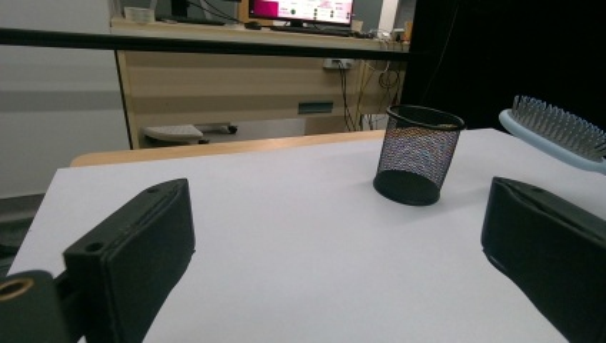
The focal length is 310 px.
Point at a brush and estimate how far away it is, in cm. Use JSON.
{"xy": [556, 132], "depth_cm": 34.7}
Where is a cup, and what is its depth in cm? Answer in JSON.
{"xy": [423, 129], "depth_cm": 32.3}
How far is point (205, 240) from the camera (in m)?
0.28
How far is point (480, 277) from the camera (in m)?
0.26
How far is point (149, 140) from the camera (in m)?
1.95
